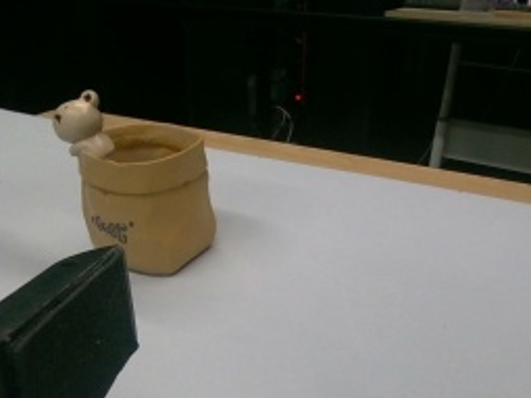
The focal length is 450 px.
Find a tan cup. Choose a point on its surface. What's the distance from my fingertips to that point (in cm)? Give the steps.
Where the fingertips would meet: at (351, 276), depth ~ 11.2 cm
Tan cup: at (148, 213), depth ~ 26.2 cm
Ahead = object depth - fingertip depth = 26.2 - 11.2 = 15.0 cm
Right of the fingertips ~ -10.6 cm
Down from the fingertips ~ -2.8 cm
Distance = sqrt(ahead**2 + right**2 + down**2) = sqrt(15.0**2 + (-10.6)**2 + (-2.8)**2) = 18.6 cm
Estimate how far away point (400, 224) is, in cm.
34.8
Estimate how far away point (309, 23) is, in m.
1.12
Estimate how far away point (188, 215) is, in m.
0.28
